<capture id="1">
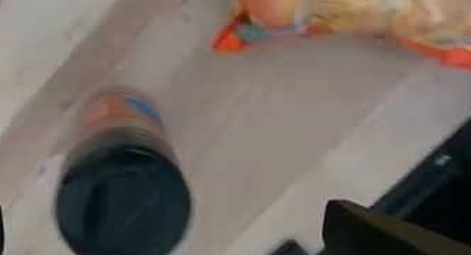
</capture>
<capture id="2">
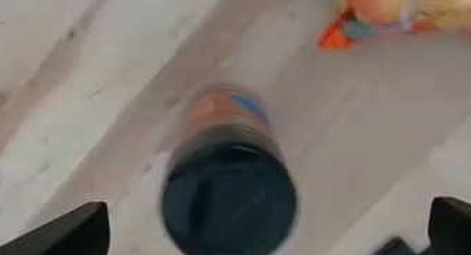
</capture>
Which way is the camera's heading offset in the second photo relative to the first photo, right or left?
left
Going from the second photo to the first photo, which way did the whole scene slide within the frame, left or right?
left
